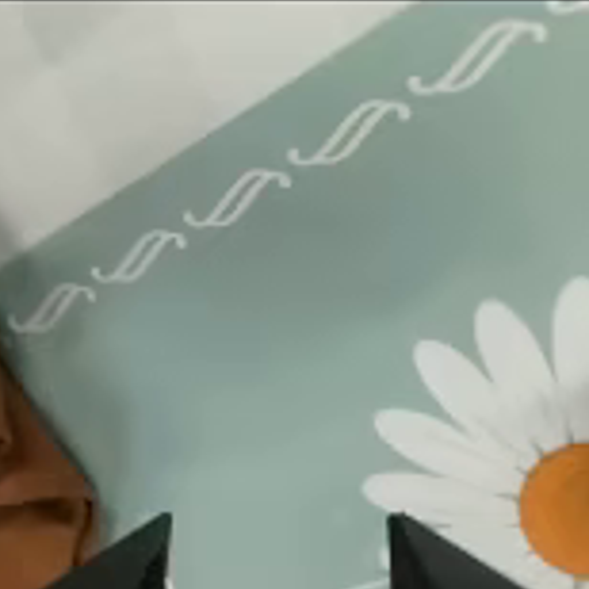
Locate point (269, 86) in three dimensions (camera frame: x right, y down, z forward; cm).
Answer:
(-0.7, -5.6, 24.4)

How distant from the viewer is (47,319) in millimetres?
279

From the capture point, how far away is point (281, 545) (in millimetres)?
267

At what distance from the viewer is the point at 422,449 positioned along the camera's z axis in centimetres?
24.6

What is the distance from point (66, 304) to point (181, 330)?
40 mm

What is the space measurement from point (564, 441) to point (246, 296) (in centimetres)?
9.7

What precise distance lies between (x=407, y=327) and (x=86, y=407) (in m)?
0.110

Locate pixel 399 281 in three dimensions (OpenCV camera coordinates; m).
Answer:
(0.029, -0.004, 0.240)

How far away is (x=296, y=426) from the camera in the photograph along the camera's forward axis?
258 mm

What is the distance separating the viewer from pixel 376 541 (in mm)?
256

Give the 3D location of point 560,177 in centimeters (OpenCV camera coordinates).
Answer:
(6.6, -2.9, 22.2)

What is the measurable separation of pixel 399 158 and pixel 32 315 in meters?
0.128

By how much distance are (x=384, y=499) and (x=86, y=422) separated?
100 mm

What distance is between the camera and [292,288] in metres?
0.251

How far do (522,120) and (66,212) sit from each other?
13.6 centimetres

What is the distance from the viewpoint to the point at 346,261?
24.4cm

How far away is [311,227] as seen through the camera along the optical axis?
9.67 inches

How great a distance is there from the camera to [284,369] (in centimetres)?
25.6
